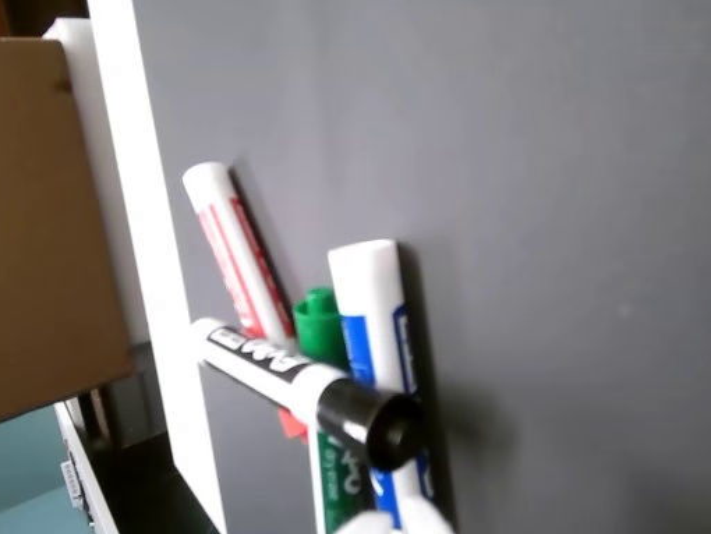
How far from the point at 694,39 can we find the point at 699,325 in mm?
44

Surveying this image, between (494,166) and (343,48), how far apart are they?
5.8cm

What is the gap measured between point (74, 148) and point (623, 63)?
2.156 ft

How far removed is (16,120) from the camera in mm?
559

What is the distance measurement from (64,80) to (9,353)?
0.333 meters

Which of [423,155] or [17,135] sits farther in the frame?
[17,135]

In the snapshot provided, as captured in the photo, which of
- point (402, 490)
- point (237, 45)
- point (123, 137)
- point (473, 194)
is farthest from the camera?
point (123, 137)

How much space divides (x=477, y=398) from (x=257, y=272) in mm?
103

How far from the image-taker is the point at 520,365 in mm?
108

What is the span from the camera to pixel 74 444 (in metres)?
2.716

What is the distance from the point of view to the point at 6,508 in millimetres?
3106

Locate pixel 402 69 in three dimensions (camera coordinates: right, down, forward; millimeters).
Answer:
(11, -47, 116)

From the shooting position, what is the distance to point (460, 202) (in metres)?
0.111

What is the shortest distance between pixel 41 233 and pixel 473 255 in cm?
62.7

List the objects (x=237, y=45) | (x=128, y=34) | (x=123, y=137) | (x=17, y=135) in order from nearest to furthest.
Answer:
(x=237, y=45)
(x=128, y=34)
(x=123, y=137)
(x=17, y=135)

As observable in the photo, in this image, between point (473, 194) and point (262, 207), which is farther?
point (262, 207)

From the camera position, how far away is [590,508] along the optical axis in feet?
0.333

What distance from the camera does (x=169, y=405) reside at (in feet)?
1.421

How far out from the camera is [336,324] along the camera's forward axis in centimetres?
14.3

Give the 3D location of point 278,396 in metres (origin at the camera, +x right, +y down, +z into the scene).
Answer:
(-0.023, 0.039, 0.144)

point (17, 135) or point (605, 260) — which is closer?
point (605, 260)

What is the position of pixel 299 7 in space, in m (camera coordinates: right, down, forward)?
(-0.016, -0.075, 0.142)

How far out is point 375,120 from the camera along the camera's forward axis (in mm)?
127
